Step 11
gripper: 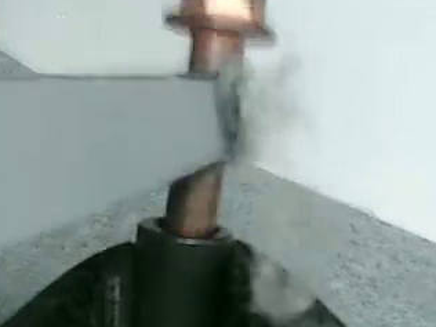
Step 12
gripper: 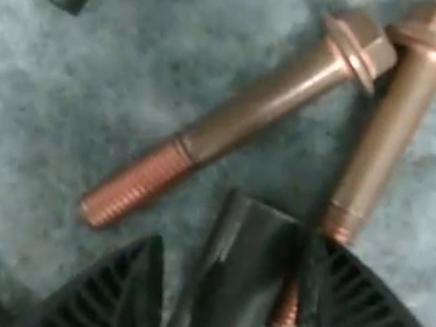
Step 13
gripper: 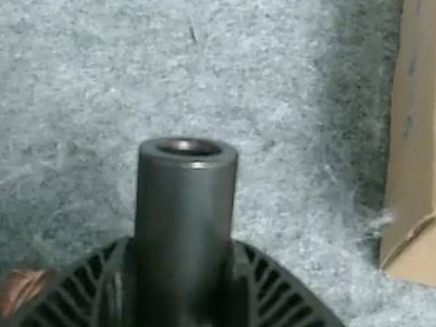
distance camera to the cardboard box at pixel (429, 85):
16.6cm.
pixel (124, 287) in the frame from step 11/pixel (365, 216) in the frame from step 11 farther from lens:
Pixel (365, 216) in the frame from step 11.
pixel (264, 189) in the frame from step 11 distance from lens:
51.0cm.
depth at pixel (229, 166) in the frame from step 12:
13.4cm.
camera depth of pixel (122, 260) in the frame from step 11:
12.7cm.
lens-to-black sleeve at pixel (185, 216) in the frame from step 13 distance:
10.5cm.
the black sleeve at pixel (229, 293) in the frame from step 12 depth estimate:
12.2cm.
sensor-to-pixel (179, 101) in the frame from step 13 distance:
21.0cm.
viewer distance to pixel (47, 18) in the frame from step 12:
14.4cm.
